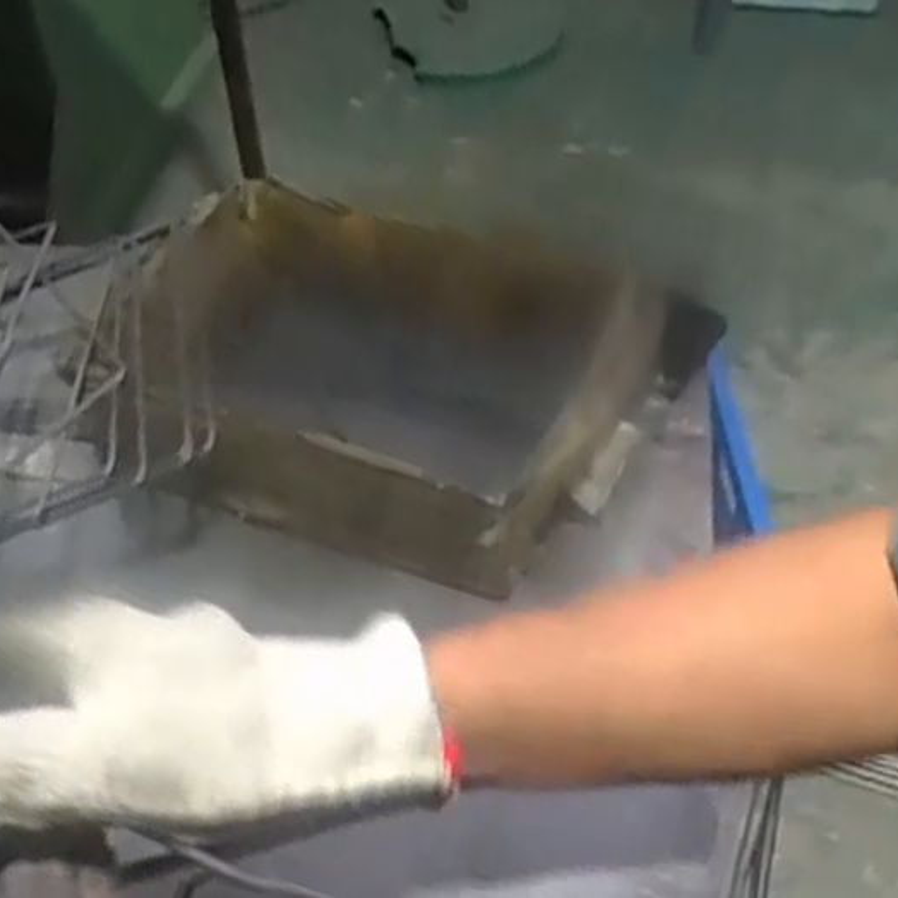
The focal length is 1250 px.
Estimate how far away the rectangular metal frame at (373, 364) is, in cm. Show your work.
Opposite edges: (146, 279), (617, 431)
Real size ≈ 25.3 cm
Size in pixels = √((617 − 146)² + (431 − 279)²) = 495 px
Distance from the camera = focal length × real size ÷ size in pixels = 1250 × 25.3 ÷ 495 = 63.9 cm
